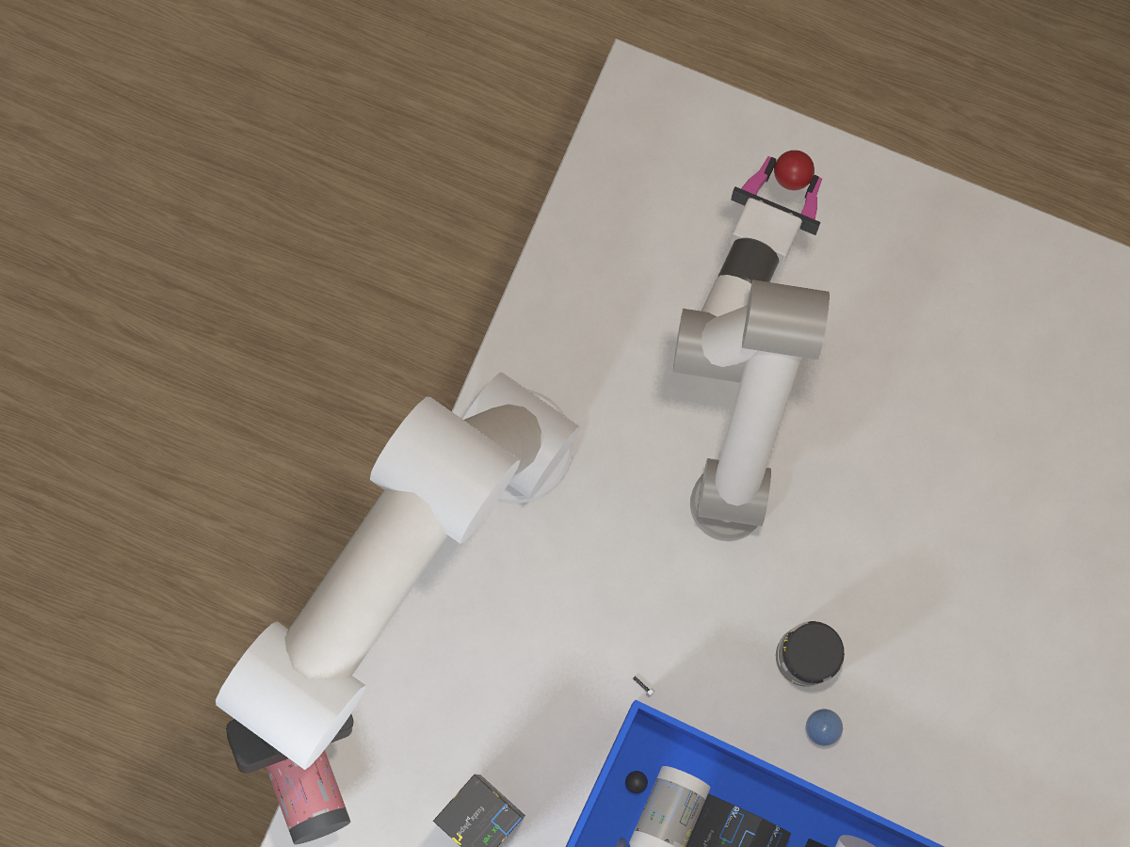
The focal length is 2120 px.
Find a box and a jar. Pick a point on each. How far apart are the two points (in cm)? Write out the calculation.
Box: pixel (478, 815), depth ~ 226.2 cm
Jar: pixel (810, 653), depth ~ 238.1 cm
Difference in the image plane ~ 40.0 cm
Depth difference = 238.1 - 226.2 = 11.9 cm
Straight-line distance = sqrt(difference in the image plane**2 + depth difference**2) = sqrt(40.0**2 + 11.9**2) = 41.7 cm
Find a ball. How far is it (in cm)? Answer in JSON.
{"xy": [794, 169], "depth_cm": 222.5}
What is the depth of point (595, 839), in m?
2.443
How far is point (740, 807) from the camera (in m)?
2.449
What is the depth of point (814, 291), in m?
2.020
